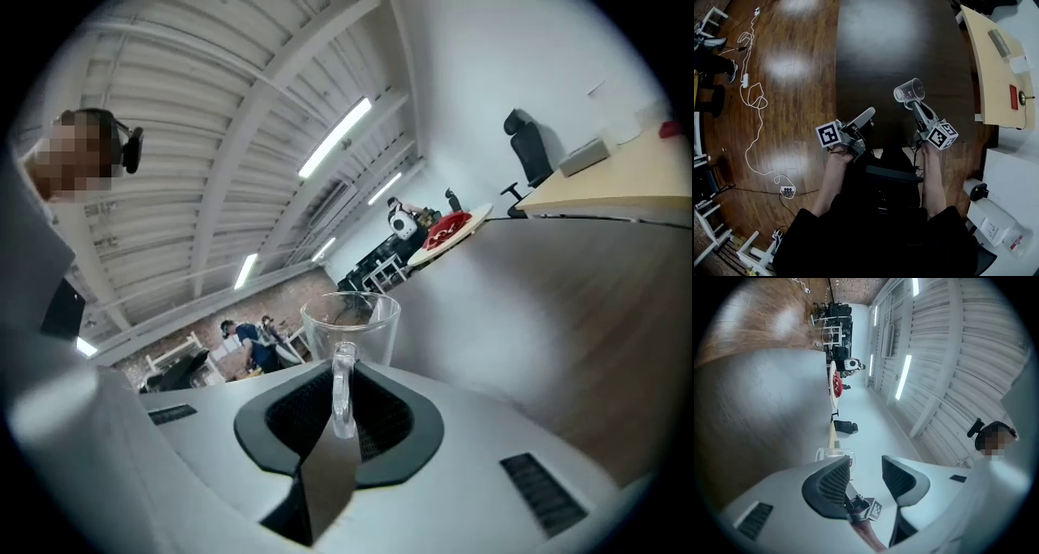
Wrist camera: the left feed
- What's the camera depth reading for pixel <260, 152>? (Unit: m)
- 1.82 metres.
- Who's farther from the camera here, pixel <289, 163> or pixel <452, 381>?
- Pixel <289, 163>.
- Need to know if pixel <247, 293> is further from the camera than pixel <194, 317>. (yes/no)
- Yes.
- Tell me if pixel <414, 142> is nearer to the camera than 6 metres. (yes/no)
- Yes.
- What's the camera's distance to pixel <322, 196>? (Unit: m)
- 4.04 metres.
